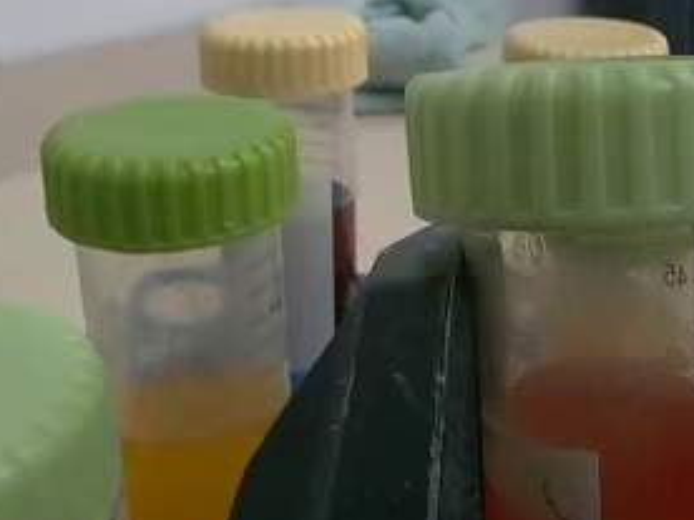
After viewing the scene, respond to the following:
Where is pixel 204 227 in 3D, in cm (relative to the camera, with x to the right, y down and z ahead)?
(-1.8, -0.5, 13.6)

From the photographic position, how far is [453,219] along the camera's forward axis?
0.080 m

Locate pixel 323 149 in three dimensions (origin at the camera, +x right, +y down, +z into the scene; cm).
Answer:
(-0.5, -2.3, 20.9)

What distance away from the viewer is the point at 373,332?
7.7 centimetres

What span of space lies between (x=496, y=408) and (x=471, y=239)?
1.5 cm

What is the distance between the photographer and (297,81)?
19.7cm

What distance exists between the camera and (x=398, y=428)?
6.8 centimetres

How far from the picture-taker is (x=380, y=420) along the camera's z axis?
0.068m

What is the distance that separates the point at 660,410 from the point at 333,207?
5.65 inches

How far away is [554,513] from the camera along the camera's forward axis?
0.084 m

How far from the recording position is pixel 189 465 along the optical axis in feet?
0.528

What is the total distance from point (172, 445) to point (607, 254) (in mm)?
99

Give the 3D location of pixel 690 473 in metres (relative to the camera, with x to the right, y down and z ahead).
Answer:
(0.028, 0.018, 0.080)

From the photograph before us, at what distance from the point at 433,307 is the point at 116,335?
0.083m

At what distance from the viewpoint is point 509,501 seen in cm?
8.6

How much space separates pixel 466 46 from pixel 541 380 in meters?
0.519

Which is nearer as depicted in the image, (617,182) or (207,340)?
(617,182)

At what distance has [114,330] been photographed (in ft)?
0.494

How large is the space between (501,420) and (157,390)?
8.0cm
